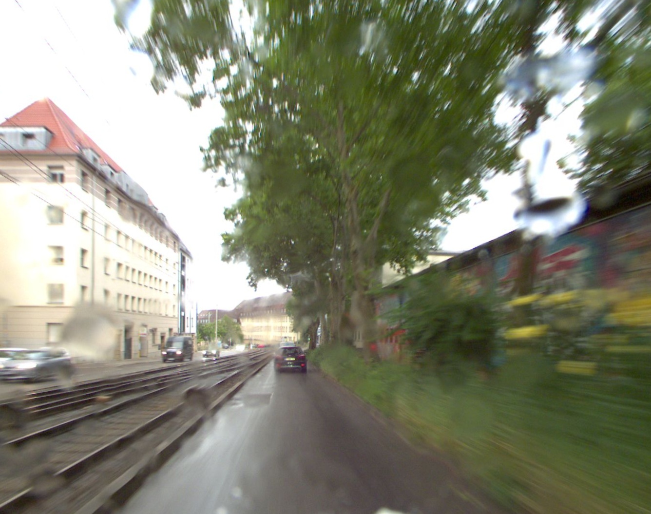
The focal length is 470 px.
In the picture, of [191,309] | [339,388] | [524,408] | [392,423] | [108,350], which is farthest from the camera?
[191,309]

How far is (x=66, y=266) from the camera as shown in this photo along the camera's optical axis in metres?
34.1

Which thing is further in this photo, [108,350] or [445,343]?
[108,350]

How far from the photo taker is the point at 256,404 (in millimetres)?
11015

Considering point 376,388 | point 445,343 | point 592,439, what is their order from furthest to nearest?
point 376,388 → point 445,343 → point 592,439

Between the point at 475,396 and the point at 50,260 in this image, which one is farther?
the point at 50,260

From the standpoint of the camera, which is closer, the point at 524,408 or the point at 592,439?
the point at 592,439

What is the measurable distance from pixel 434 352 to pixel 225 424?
4.00 m

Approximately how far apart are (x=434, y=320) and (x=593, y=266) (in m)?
4.49

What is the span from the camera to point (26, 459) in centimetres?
568

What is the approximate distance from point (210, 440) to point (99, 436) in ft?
7.55

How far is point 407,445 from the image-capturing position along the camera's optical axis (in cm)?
658

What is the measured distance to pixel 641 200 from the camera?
971 cm

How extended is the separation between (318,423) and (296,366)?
53.2 ft

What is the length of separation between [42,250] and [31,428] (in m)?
31.8

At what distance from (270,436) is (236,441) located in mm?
629

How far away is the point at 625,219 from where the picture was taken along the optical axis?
33.2 ft

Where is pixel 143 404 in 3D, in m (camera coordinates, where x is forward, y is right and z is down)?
(11.29, -4.72, 3.71)

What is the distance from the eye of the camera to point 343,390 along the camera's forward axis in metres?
14.4

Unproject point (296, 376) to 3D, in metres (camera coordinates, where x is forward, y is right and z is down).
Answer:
(20.62, -1.36, 5.32)

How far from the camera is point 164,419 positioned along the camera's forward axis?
349 inches

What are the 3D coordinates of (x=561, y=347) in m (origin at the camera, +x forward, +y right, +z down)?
(5.01, 2.39, 0.94)

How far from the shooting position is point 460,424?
5.37 metres
